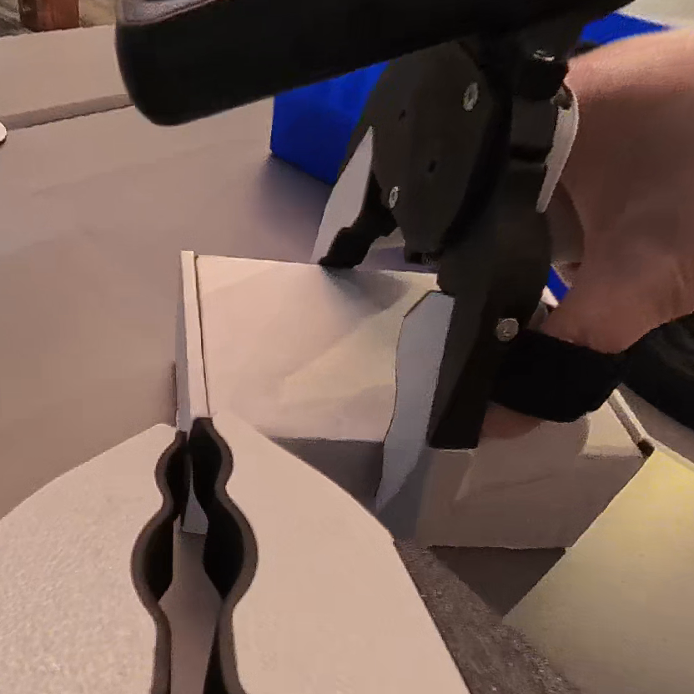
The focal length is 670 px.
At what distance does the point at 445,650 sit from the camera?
77mm

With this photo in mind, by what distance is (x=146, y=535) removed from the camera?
0.289ft

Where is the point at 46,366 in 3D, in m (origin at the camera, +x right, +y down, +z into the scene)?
(-0.135, 0.009, 0.281)

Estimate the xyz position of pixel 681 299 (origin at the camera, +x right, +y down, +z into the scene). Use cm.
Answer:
(8.6, -0.8, 21.1)

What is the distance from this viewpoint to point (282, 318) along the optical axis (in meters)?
0.258

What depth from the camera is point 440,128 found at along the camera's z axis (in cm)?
19.8

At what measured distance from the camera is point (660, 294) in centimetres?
20.9

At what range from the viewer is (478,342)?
0.590 feet

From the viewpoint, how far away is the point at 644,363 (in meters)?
0.378

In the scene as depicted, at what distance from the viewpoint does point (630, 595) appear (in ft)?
0.870

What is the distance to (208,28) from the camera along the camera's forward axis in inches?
6.06
